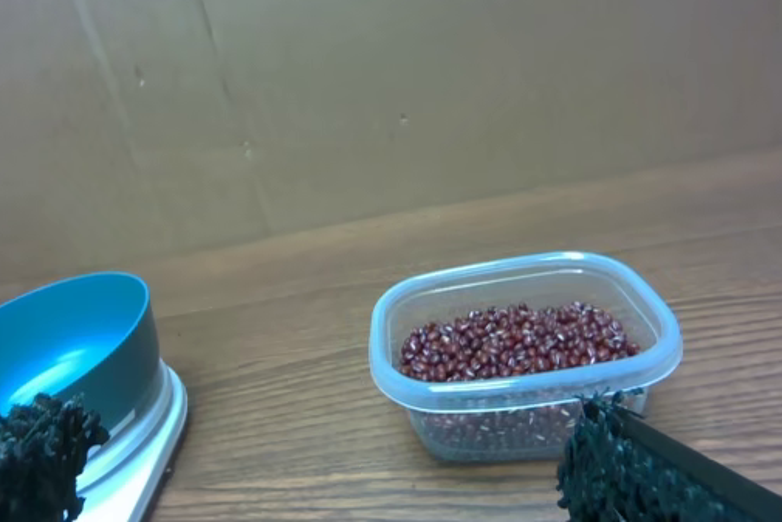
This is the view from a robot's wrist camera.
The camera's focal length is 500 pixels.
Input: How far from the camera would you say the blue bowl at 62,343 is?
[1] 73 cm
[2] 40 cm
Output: 2
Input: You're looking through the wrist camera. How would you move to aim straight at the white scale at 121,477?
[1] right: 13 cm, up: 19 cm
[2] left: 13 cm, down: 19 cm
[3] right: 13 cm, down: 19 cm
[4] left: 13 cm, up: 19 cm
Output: 2
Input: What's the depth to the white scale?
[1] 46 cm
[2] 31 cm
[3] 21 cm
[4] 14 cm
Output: 2
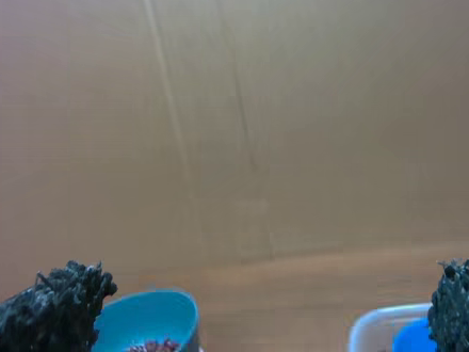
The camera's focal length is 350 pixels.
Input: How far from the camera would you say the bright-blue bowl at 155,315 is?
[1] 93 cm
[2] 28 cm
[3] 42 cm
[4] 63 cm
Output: 3
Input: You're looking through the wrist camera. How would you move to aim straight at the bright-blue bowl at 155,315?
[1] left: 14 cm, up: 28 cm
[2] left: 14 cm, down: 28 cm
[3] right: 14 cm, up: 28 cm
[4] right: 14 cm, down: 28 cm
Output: 2
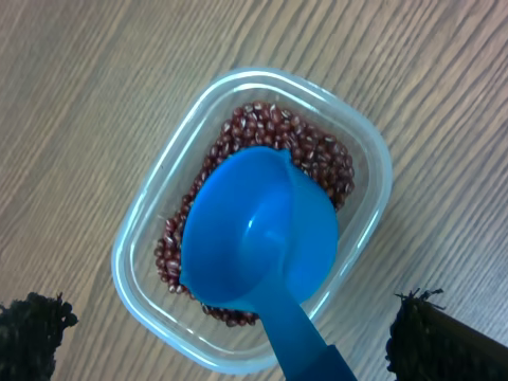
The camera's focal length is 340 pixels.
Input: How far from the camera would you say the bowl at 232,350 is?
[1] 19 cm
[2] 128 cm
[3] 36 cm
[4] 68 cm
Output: 1
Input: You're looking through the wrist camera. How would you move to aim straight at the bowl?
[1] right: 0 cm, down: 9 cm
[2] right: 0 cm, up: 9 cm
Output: 1
